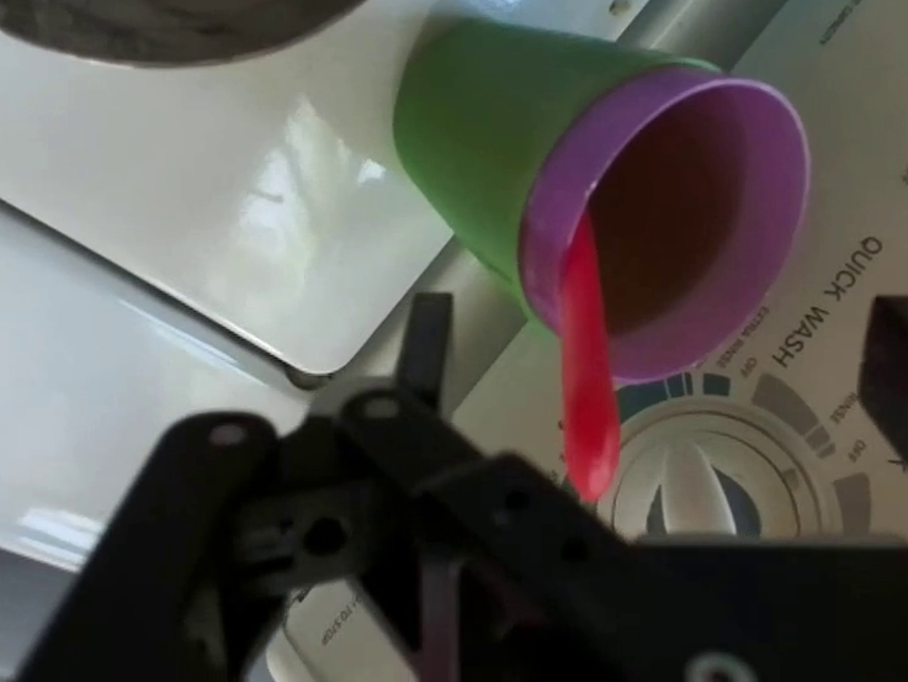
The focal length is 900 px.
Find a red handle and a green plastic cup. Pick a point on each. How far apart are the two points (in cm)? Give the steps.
Red handle: pixel (591, 386), depth ≈ 15.1 cm
Green plastic cup: pixel (488, 116), depth ≈ 22.3 cm
Gap in the image plane ≈ 5.8 cm
Depth gap = 22.3 − 15.1 = 7.2 cm
Distance = √(gap in the image plane² + depth gap²) = √(5.8² + 7.2²) = 9.2 cm
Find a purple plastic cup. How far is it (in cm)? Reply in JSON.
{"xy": [764, 189], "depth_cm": 23.3}
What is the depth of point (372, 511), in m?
0.115
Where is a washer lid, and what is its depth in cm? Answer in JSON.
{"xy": [149, 201], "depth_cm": 24.8}
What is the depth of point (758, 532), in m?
0.252
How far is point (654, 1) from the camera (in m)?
0.307
